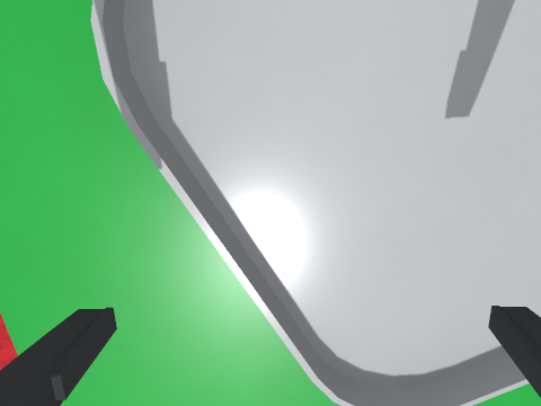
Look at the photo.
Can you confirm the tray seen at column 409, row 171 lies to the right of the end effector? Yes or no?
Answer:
Yes
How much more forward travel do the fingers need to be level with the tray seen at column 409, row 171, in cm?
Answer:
Roughly 6.6 cm
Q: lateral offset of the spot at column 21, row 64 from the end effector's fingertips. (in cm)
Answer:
Left 9.9 cm
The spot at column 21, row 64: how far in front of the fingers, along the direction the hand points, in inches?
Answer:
Roughly 2.3 in
